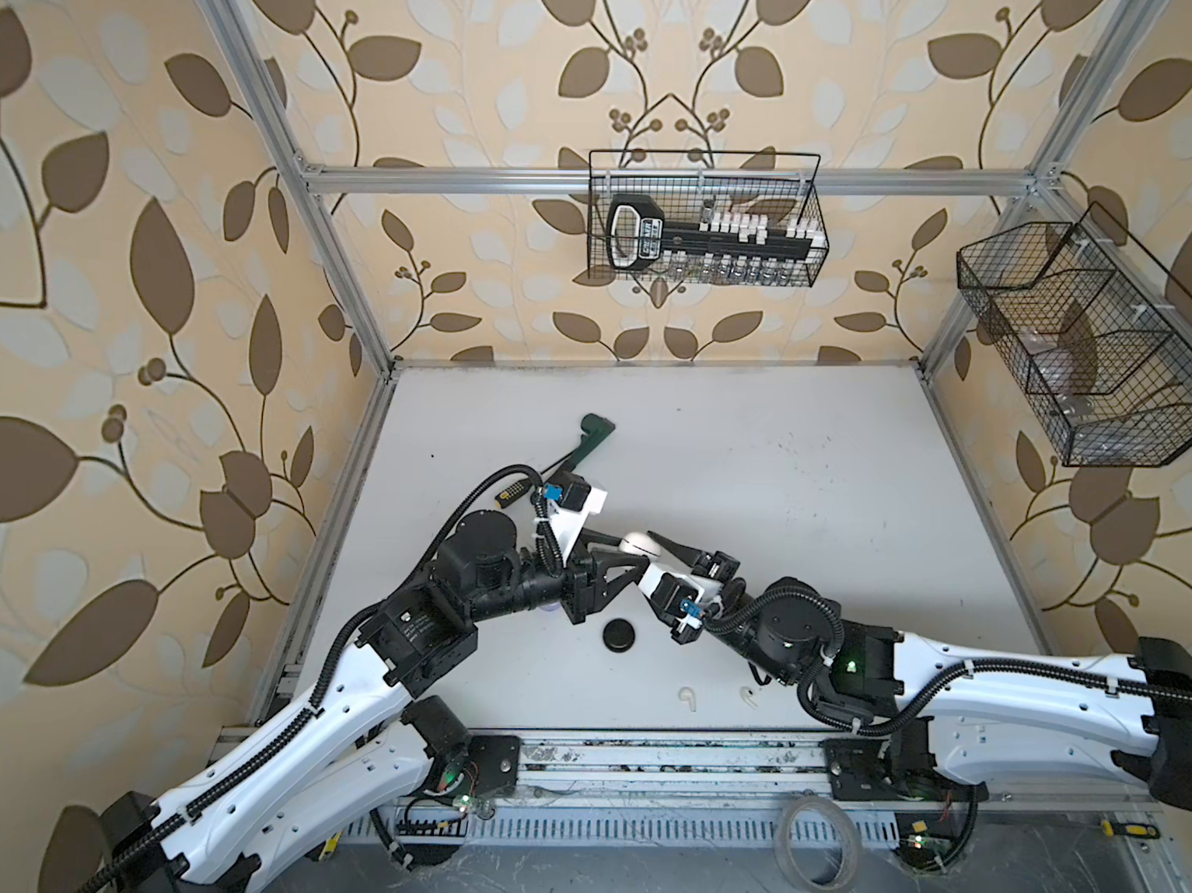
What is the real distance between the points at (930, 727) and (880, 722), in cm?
16.6
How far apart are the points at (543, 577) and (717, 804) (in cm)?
41.0
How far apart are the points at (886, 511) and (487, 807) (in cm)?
76.0
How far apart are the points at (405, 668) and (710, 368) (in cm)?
88.7
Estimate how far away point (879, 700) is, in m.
0.51
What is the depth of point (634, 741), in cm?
78.1
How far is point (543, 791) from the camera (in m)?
0.74
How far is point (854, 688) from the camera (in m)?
0.52
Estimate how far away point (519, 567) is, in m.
0.58
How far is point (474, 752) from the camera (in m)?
0.76
